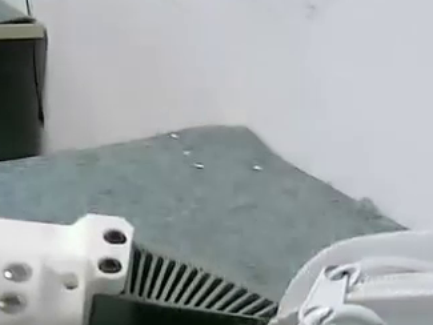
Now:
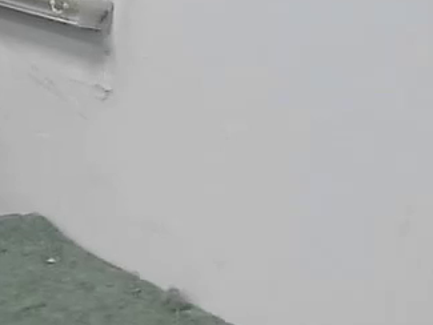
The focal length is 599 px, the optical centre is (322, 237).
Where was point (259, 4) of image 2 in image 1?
out of view
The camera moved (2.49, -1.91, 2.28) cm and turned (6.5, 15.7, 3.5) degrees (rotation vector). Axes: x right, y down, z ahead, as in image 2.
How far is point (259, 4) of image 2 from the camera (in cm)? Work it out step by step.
Same point in image 1: out of view, so can't triangulate
Depth ~ 57.4 cm
